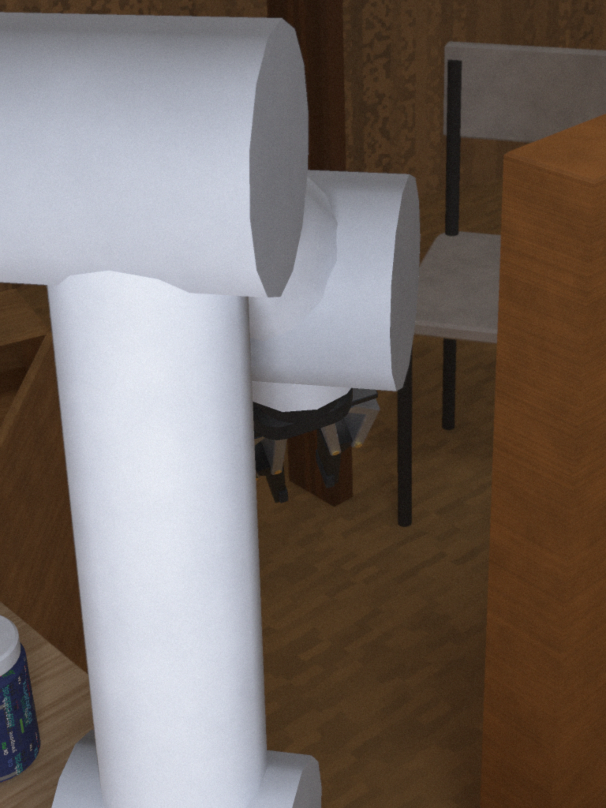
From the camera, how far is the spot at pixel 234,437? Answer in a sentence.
That's 59.6 centimeters.

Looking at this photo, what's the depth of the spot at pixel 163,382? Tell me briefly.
Estimated at 56.5 centimeters.

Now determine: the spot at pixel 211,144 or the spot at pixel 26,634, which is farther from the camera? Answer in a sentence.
The spot at pixel 26,634 lies farther out.

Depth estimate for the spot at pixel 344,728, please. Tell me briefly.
Close to 239.1 centimeters.

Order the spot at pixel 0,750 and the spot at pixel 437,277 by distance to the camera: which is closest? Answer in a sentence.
I'd say the spot at pixel 0,750.

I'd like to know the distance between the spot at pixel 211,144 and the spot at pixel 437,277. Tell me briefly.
roughly 231.1 centimeters

